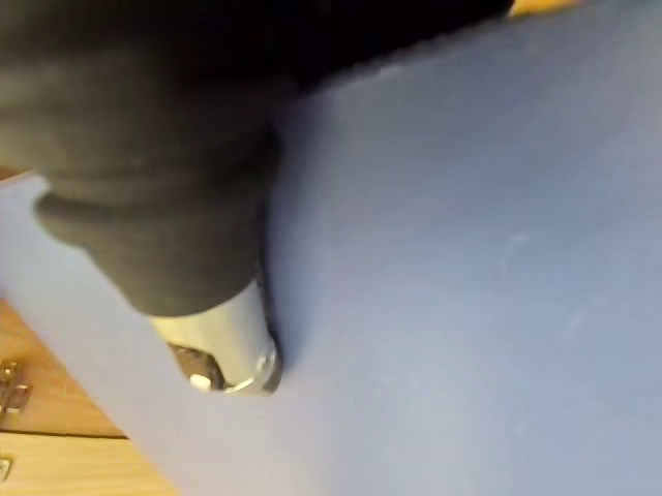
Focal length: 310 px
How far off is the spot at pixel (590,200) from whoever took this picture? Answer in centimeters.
The camera is 6.5 cm from the spot at pixel (590,200).
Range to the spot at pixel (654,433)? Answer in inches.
The depth is 4.2 in.
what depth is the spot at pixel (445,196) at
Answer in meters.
Approximately 0.078 m.
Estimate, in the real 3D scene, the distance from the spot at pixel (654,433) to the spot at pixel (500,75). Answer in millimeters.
135 mm or so.
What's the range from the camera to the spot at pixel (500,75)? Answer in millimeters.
Maybe 62 mm.
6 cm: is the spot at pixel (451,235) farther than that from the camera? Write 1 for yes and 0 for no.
1
